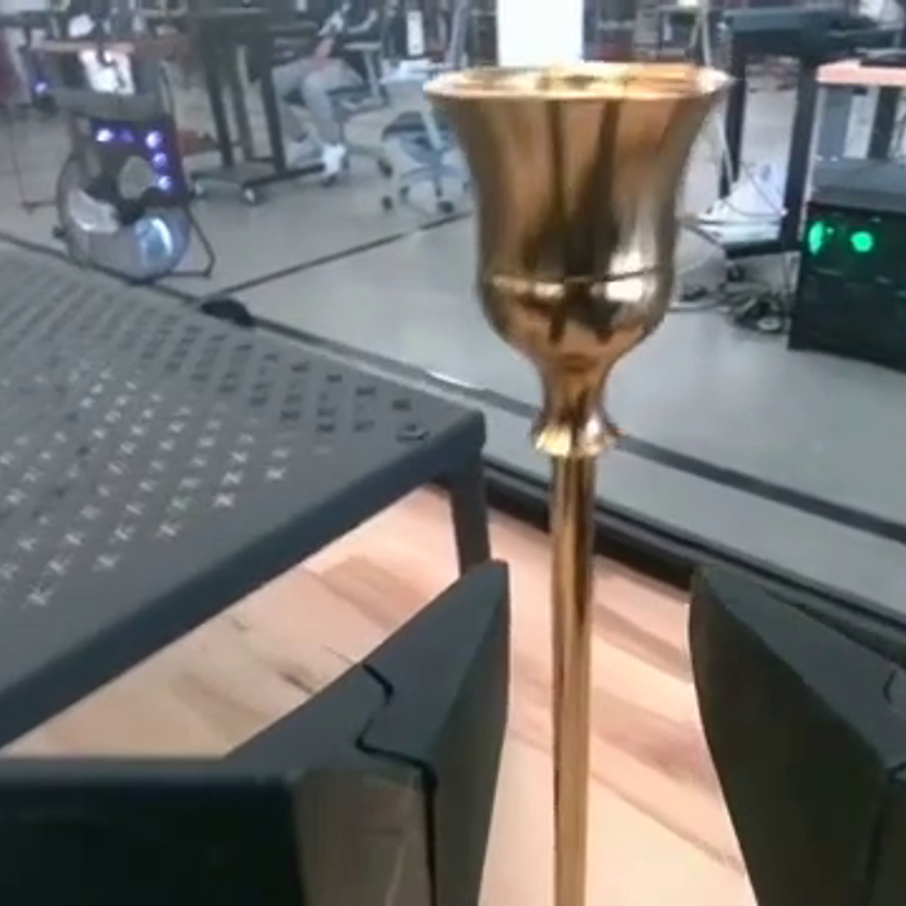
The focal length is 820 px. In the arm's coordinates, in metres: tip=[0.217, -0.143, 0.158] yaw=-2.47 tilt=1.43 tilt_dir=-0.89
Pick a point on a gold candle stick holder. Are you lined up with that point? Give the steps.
Gold candle stick holder: at (577, 134)
Going straight down, the gripper lands at: (603, 596)
Gap right in the picture ≈ -0.004 m
Gap up in the picture ≈ -0.003 m
Picture right, in the arm's axes = (cos(yaw), sin(yaw)) = (cos(-2.47), sin(-2.47)) = (-0.783, -0.622)
Picture up, in the arm's axes = (-sin(yaw), cos(yaw)) = (0.622, -0.783)
Move = gap right * picture right + gap up * picture up = -0.004 * (-0.783, -0.622) + (-0.003) * (0.622, -0.783) = (0.001, 0.005) m
New position = tip + move = (0.217, -0.143) + (0.001, 0.005) = (0.218, -0.138) m
Distance to move = sqrt(0.001^2 + 0.005^2) = 0.005 m
Lined up (within 0.02 m)? 0.005 < 0.02, so yes
